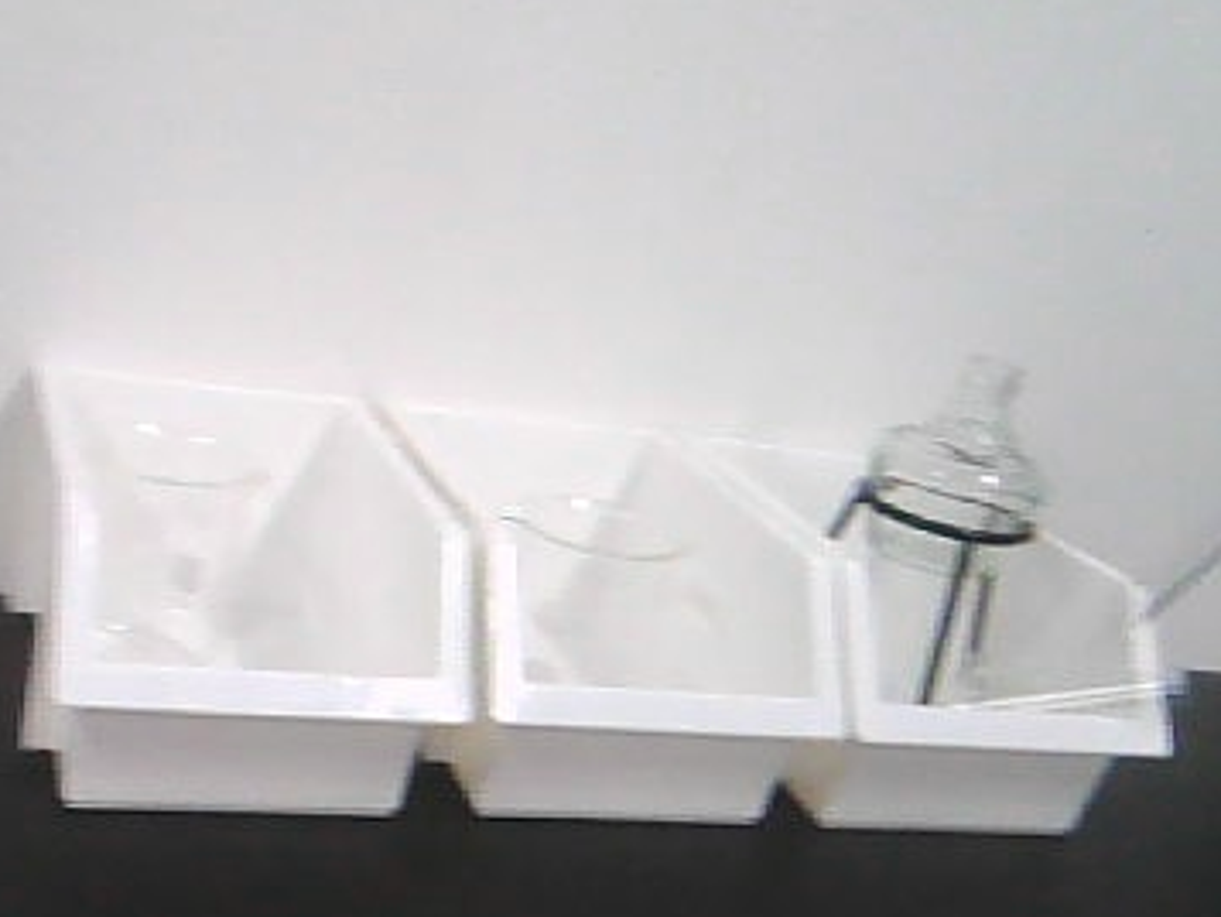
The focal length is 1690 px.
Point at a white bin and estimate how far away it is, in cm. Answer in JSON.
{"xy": [251, 621], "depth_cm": 76.3}
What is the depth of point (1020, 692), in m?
0.784
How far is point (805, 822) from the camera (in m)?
0.721
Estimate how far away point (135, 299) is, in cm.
75.1
